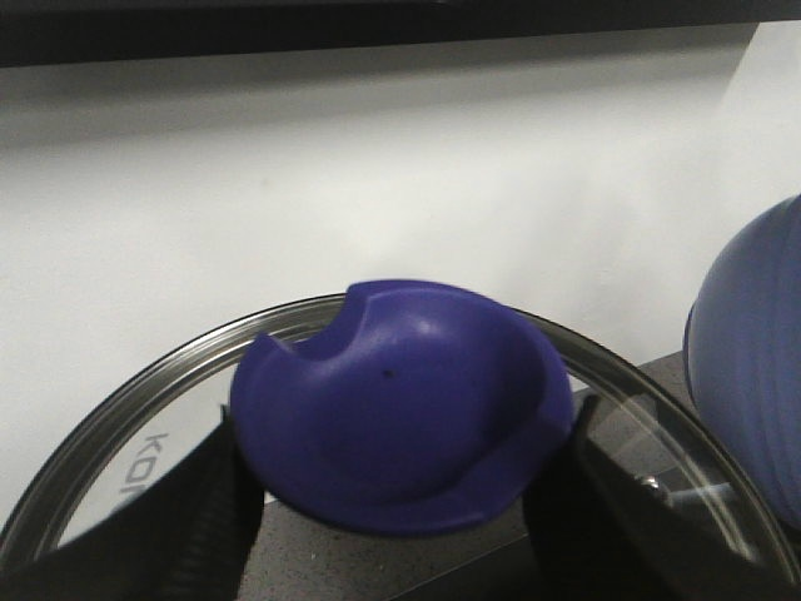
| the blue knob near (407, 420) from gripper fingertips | 1.4 cm |
